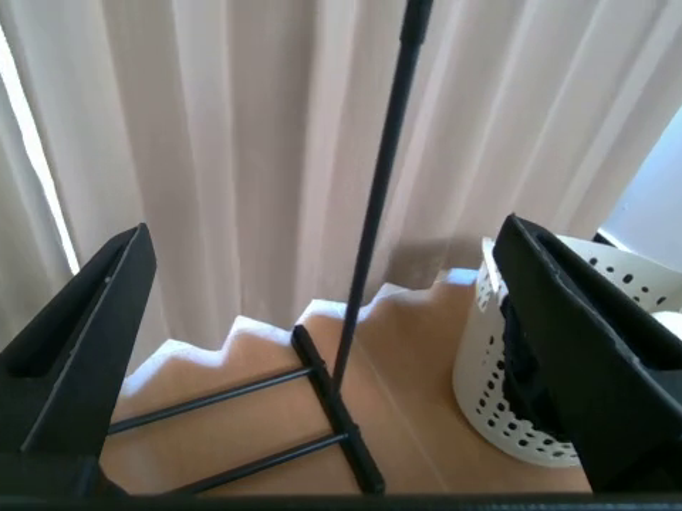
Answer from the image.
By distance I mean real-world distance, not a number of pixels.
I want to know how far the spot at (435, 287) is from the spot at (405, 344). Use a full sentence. The 3D distance between the spot at (435, 287) and the spot at (405, 344) comes to 22.9 cm.
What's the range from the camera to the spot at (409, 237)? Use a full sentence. The range from the camera to the spot at (409, 237) is 112.1 cm.
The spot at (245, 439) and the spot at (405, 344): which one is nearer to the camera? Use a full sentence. Of the spot at (245, 439) and the spot at (405, 344), nearest the camera position is the spot at (245, 439).
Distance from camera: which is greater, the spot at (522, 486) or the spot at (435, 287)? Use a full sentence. In this photo, of the spot at (522, 486) and the spot at (435, 287), the more distant one is the spot at (435, 287).
